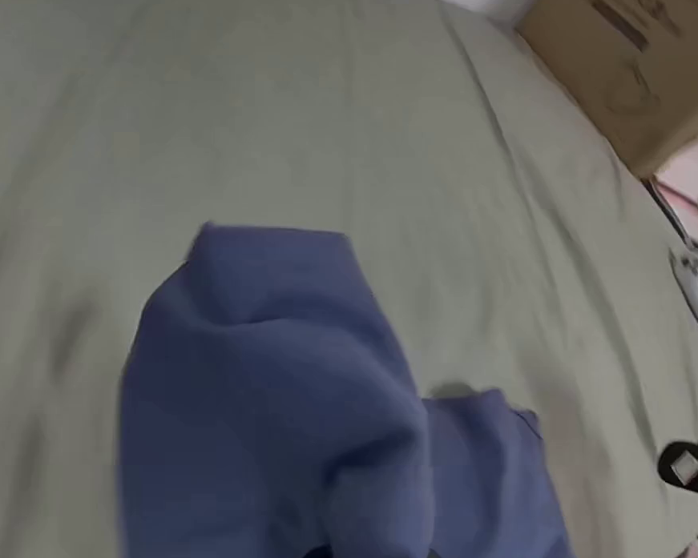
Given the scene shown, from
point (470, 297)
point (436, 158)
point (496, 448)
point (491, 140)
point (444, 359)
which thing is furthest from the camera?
point (491, 140)

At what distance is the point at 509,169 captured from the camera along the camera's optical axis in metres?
0.55

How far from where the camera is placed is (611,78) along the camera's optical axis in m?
0.83

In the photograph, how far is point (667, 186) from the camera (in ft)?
2.66

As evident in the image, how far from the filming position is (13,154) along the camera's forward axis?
31.0cm

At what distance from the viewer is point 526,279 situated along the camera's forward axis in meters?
0.43

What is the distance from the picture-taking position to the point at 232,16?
1.838ft

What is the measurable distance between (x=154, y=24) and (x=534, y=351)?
1.876 feet

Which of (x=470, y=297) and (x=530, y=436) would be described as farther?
(x=470, y=297)

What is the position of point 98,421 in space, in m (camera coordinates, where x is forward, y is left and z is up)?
(0.222, 0.142, -0.074)

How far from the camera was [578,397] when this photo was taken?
1.178 ft

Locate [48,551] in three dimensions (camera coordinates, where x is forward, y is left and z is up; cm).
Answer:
(17.1, 15.8, -13.0)

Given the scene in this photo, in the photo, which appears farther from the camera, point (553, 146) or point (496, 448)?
point (553, 146)

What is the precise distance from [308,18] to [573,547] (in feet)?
2.39

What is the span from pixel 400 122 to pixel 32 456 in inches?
18.80

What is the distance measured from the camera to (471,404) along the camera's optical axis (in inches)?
11.79

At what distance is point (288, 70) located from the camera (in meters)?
0.51

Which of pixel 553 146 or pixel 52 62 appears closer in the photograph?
pixel 52 62

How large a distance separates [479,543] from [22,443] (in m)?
0.27

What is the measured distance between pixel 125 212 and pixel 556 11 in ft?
3.69

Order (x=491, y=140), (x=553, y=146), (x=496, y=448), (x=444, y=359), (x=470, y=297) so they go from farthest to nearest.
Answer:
(x=553, y=146)
(x=491, y=140)
(x=470, y=297)
(x=444, y=359)
(x=496, y=448)

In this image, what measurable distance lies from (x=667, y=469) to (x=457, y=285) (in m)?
0.23

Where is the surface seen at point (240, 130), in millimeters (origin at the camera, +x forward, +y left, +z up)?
(409, 100, 140)
